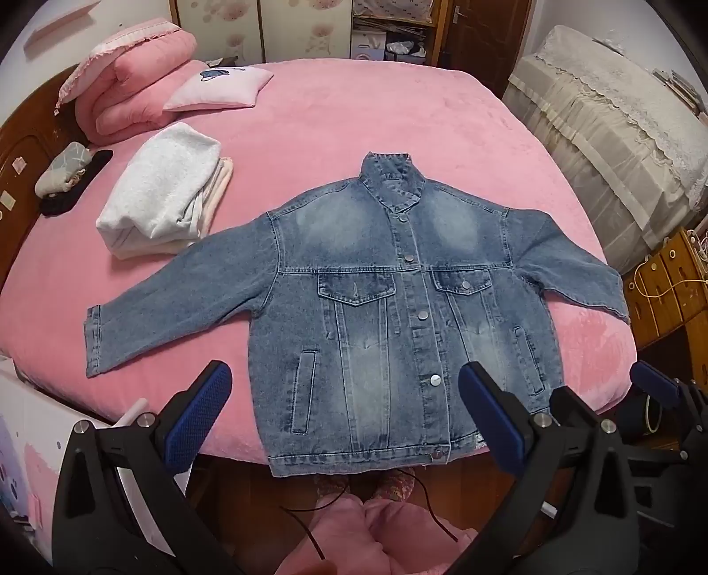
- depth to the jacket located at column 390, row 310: 53.9 cm.
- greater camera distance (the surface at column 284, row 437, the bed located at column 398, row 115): The bed located at column 398, row 115.
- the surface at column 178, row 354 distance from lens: 47.0 cm.
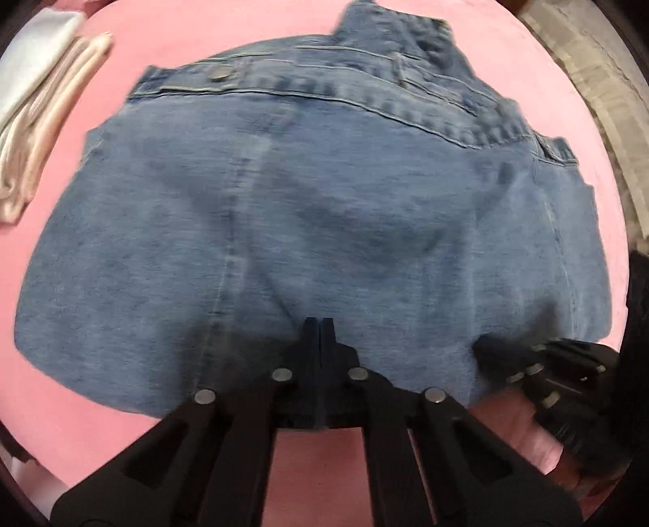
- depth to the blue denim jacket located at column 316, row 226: 14.8 cm.
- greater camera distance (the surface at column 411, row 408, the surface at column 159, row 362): The surface at column 159, row 362.
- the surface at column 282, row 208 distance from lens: 14.8 cm.
